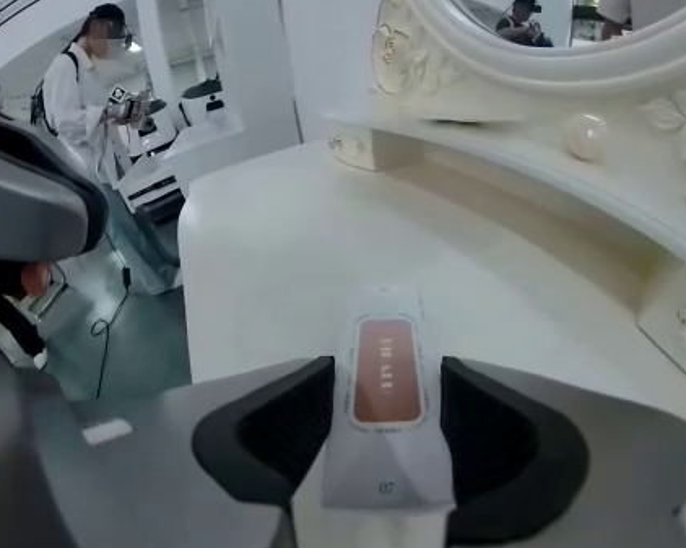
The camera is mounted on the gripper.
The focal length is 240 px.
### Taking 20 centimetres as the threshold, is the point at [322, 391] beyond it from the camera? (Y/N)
N

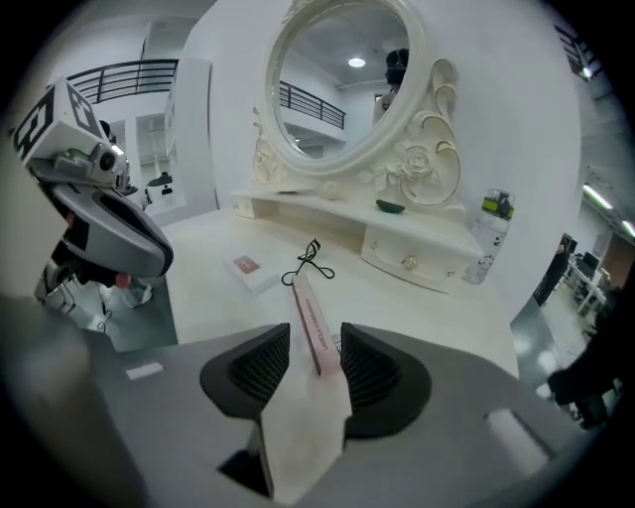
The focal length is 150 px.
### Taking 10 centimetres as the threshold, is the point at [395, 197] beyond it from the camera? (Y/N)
Y

